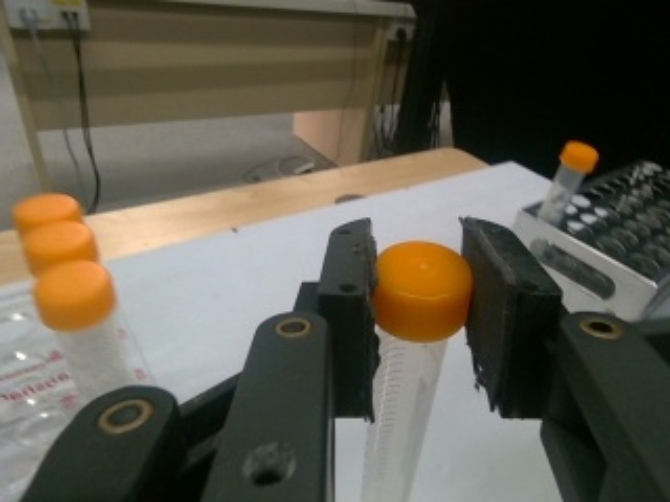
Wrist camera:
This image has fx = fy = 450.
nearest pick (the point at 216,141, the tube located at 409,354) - the tube located at 409,354
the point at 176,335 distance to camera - 11.3 inches
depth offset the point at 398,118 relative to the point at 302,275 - 46.7 inches
